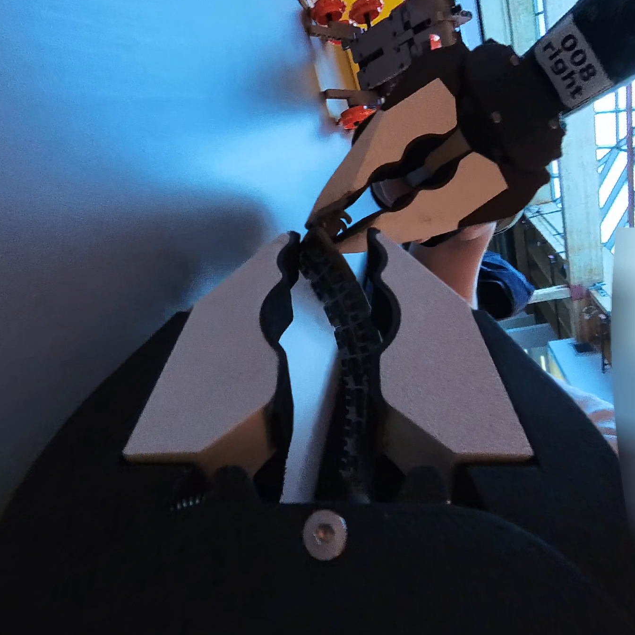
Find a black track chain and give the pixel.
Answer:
(344, 316)

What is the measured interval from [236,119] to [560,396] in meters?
0.186

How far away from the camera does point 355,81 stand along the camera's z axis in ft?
1.902

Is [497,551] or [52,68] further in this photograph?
[52,68]

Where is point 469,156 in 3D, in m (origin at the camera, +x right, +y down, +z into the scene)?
(0.075, -0.080, 0.173)

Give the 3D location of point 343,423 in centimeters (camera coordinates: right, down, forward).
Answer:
(1.6, 5.9, 23.4)

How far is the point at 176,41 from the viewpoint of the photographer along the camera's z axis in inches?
5.81

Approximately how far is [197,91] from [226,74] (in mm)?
37

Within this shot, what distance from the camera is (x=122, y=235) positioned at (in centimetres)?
11.1

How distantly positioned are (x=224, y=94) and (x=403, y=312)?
15.4cm

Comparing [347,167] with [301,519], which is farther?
[347,167]

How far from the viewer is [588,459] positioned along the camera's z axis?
2.51 inches

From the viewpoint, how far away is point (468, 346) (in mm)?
84

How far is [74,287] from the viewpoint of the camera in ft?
0.315

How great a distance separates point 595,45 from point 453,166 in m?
0.083

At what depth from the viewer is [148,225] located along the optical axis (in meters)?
0.121

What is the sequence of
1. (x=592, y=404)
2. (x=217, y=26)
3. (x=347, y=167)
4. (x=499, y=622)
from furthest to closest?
(x=592, y=404) → (x=217, y=26) → (x=347, y=167) → (x=499, y=622)

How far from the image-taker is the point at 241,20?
0.210 metres
